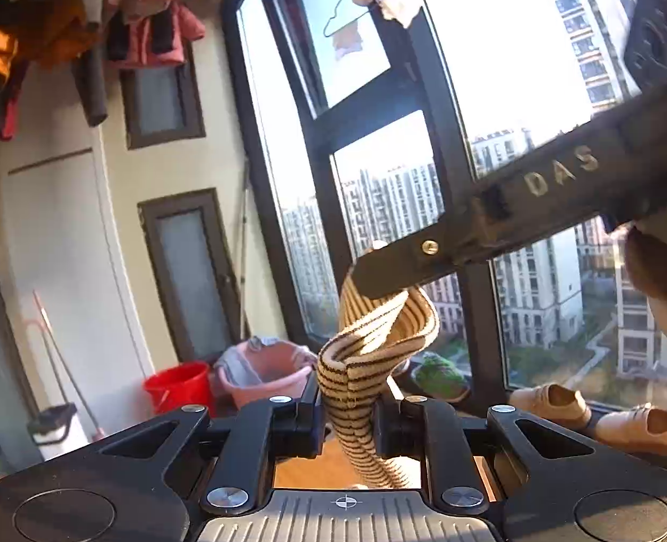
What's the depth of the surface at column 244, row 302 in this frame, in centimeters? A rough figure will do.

212 centimeters

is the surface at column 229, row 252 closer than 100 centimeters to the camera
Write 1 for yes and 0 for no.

0

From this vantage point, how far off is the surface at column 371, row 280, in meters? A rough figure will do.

0.15 meters

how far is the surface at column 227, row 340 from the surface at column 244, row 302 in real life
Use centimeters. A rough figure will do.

23 centimeters

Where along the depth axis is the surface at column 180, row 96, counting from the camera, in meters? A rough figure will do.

1.97 meters

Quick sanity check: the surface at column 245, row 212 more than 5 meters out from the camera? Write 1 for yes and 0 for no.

0

